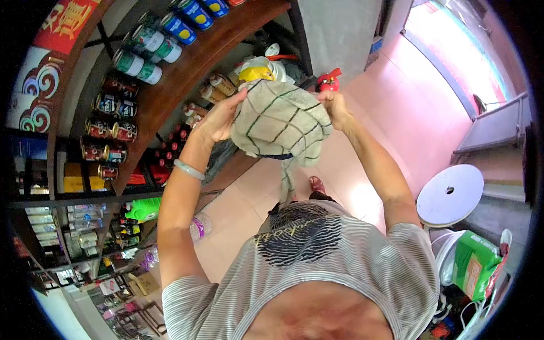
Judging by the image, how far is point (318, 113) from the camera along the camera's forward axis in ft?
1.079

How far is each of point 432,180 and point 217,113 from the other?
1654 mm

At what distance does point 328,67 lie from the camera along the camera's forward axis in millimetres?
826

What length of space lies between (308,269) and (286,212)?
0.244 m

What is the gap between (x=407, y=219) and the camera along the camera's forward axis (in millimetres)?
219

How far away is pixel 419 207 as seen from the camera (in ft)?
3.029

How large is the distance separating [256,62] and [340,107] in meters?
0.540

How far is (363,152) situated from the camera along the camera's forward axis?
33.4cm

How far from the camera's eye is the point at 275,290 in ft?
0.577

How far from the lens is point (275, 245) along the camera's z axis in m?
0.266

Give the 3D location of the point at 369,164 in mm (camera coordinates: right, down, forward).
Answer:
(205, 0, 323)

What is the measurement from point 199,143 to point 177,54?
373mm

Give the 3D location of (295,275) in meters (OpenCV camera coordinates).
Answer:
(0.032, 0.145, 0.192)

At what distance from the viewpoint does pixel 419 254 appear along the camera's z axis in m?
0.144

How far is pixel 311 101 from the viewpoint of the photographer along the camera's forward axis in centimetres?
32.8

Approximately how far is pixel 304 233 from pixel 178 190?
23.5 centimetres

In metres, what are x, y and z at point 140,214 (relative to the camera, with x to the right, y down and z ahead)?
(-0.908, 0.348, 0.923)
